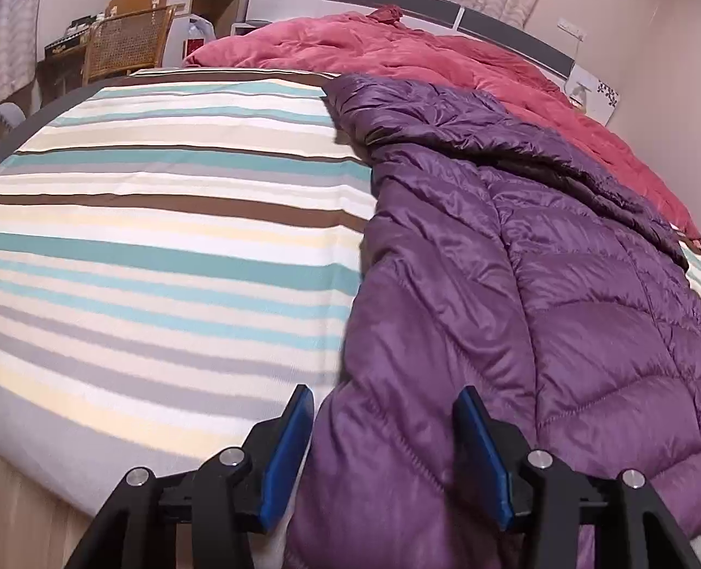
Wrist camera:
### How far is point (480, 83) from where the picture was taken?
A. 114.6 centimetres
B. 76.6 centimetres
B. 76.6 centimetres

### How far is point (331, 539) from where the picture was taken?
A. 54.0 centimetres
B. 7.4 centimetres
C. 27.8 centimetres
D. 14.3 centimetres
B. 7.4 centimetres

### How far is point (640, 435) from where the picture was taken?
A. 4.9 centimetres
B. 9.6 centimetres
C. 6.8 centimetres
B. 9.6 centimetres

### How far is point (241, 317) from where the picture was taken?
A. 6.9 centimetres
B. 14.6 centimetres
B. 14.6 centimetres

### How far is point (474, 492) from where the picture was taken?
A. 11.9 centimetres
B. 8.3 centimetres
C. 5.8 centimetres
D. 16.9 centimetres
B. 8.3 centimetres

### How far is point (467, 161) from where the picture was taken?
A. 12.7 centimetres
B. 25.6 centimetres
B. 25.6 centimetres

